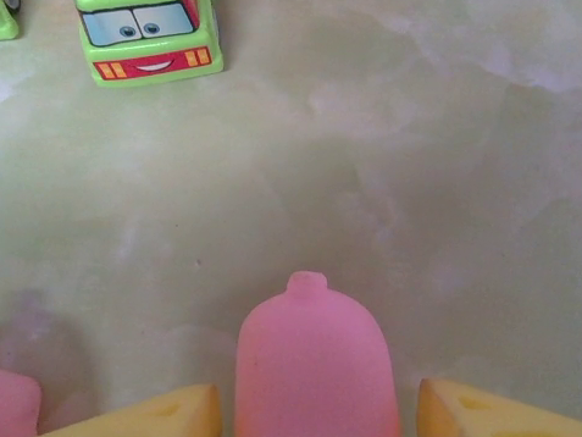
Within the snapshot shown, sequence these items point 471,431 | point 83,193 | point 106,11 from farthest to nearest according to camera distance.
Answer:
point 83,193
point 106,11
point 471,431

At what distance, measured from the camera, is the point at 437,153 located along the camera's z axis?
0.361ft

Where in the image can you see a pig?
[310,377]

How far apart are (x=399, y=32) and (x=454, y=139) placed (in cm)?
3.0

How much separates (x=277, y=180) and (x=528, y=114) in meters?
0.062

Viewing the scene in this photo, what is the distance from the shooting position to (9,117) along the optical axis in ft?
0.384

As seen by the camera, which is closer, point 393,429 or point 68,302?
point 393,429

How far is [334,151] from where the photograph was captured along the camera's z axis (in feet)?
0.366

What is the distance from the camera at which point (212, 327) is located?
106 mm

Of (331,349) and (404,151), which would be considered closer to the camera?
(331,349)

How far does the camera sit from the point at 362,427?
77mm

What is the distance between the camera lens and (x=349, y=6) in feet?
0.385

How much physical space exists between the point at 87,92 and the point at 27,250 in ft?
0.132

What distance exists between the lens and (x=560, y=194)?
4.21 inches

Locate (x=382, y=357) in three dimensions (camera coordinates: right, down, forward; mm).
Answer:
(16, 25, 84)

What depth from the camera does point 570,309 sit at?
10.2 centimetres

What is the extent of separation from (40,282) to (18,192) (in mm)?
22

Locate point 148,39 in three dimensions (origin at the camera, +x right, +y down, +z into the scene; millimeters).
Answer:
(-30, -38, 101)
